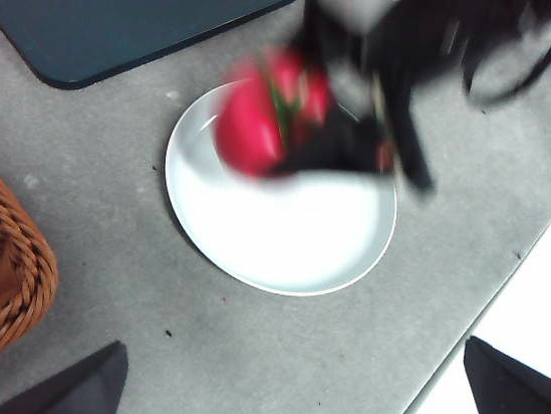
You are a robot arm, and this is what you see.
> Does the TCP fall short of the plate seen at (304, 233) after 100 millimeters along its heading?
yes
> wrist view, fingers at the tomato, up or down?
Up, in its own frame.
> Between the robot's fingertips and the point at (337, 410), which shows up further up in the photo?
The robot's fingertips are further up in the photo.
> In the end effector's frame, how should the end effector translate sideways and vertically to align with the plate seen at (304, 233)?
You'd move 4 millimeters to the right and 49 millimeters down.
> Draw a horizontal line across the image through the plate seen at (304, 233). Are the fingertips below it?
Yes.
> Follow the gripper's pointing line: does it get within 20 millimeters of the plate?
no
